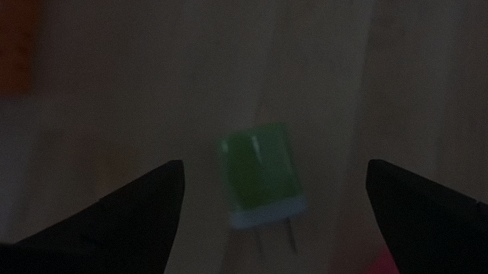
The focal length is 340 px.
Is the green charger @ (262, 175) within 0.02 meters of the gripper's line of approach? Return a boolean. True
